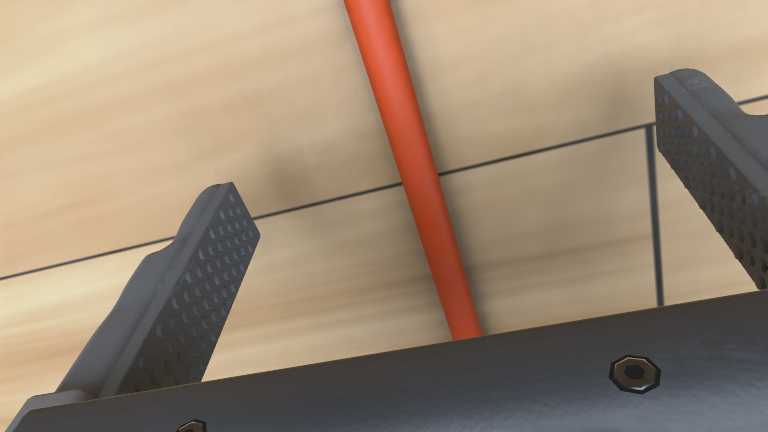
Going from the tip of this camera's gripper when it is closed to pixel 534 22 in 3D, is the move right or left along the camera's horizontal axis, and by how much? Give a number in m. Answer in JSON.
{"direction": "right", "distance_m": 0.028}

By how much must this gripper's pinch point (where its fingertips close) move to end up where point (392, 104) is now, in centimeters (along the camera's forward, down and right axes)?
(0.8, -1.8, -1.1)

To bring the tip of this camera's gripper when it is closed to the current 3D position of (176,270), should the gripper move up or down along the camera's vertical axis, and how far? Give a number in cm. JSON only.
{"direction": "down", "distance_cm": 2.6}

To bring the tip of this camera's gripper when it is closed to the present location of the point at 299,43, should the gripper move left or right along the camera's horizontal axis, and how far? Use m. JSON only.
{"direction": "left", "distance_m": 0.038}

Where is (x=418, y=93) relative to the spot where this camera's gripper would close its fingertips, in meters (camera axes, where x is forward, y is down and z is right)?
(0.018, -0.023, -0.003)

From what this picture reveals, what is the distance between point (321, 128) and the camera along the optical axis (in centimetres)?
17.8

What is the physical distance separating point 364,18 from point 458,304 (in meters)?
0.103

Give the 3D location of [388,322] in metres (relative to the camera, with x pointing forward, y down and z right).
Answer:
(0.223, 0.042, 0.002)

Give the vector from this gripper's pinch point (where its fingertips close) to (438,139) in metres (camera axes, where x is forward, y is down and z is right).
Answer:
(0.026, -0.010, 0.003)

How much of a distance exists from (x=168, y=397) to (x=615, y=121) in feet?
0.482

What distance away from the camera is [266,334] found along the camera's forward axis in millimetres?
232

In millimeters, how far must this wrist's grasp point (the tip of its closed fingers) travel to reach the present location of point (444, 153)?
29

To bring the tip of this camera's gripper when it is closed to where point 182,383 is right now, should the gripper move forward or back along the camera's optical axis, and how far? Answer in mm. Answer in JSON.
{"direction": "back", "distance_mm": 35}

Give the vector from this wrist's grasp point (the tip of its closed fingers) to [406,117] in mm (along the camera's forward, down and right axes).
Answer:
(10, -14, -7)

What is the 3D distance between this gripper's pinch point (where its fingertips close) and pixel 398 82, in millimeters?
25

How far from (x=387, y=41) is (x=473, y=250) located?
0.083 meters

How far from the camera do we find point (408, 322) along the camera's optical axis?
0.223 m

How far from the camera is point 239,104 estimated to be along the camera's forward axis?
0.574 ft

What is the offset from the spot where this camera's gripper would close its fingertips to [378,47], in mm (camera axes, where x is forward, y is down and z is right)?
(-1, -31, -15)

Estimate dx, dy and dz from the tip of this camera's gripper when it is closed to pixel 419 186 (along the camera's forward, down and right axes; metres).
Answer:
(0.022, 0.005, -0.003)
